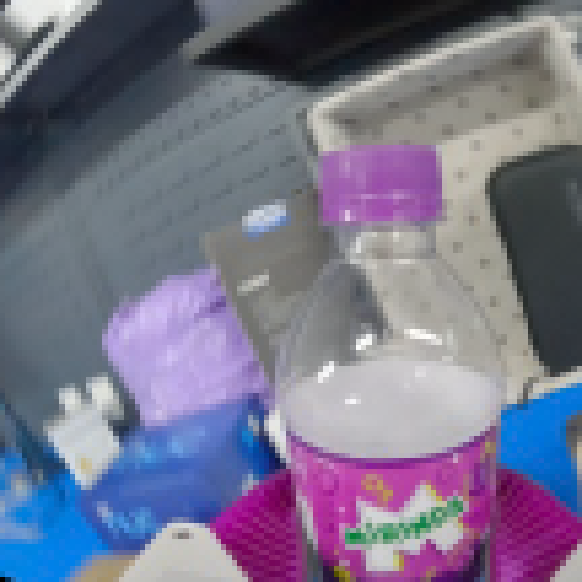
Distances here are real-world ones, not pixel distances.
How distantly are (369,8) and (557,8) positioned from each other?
0.692 ft

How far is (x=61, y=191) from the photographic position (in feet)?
2.95

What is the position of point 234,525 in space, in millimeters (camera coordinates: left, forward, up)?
(17, 109, -59)

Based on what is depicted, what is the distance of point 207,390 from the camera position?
55.8 cm

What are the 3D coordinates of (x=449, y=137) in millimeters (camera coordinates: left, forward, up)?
(-158, 445, 158)

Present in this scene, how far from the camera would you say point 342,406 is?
0.10 m

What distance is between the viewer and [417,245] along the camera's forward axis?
101mm

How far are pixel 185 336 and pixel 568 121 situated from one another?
487 millimetres

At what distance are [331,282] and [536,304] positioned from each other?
35.9cm

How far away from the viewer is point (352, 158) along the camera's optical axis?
9.6 cm

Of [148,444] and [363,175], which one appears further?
[148,444]

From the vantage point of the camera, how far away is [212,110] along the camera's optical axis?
2.375 ft

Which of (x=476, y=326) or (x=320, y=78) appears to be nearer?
(x=476, y=326)

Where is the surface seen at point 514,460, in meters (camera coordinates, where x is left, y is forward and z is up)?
(-0.183, 0.350, -0.148)

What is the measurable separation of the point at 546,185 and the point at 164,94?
64.4 centimetres

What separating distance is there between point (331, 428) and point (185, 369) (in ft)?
1.60

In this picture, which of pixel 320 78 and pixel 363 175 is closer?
pixel 363 175

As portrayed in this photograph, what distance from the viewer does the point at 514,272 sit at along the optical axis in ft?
1.30

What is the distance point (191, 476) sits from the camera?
1.235 feet

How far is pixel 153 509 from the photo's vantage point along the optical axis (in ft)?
1.32

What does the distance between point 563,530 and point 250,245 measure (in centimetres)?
43.9

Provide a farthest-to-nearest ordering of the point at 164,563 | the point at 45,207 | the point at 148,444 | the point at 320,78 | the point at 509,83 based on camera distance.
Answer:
the point at 45,207 → the point at 320,78 → the point at 148,444 → the point at 509,83 → the point at 164,563

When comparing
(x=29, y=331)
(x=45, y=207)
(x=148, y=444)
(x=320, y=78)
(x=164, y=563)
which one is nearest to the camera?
(x=164, y=563)
